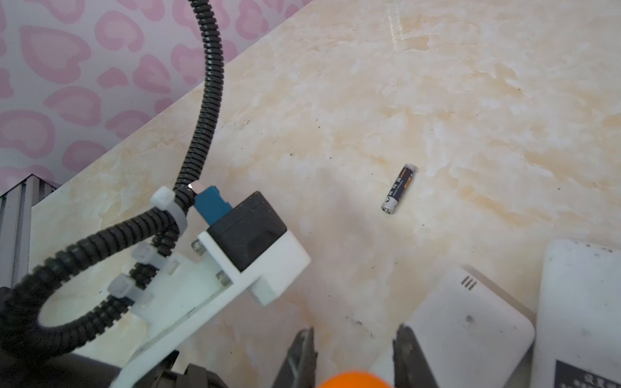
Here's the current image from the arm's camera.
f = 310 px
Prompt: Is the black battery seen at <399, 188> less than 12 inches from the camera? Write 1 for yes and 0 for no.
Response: 1

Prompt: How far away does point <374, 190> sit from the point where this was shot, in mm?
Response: Somewhere near 254 millimeters.

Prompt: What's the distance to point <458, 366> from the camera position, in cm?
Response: It's about 15.4 centimeters away.

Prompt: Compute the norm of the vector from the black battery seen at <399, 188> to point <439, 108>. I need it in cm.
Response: I get 9.6 centimeters.

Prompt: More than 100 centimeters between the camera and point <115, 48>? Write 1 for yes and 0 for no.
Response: 0

